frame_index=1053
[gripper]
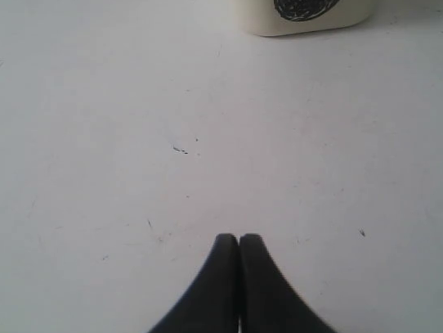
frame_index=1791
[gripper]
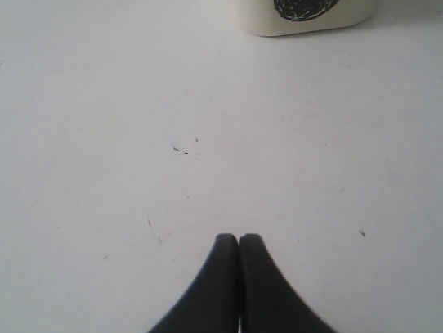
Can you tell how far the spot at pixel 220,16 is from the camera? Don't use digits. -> forty-two centimetres
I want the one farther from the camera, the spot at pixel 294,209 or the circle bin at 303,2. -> the circle bin at 303,2
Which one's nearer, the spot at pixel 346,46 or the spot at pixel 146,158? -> the spot at pixel 146,158
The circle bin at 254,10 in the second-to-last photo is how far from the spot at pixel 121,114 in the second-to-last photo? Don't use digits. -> sixteen centimetres
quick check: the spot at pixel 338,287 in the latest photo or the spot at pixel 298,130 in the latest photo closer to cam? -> the spot at pixel 338,287 in the latest photo
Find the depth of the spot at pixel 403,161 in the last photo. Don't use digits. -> twenty-nine centimetres
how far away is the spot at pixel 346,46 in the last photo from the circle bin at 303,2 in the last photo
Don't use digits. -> seven centimetres
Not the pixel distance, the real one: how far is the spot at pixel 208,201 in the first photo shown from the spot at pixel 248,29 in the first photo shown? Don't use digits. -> twenty-two centimetres
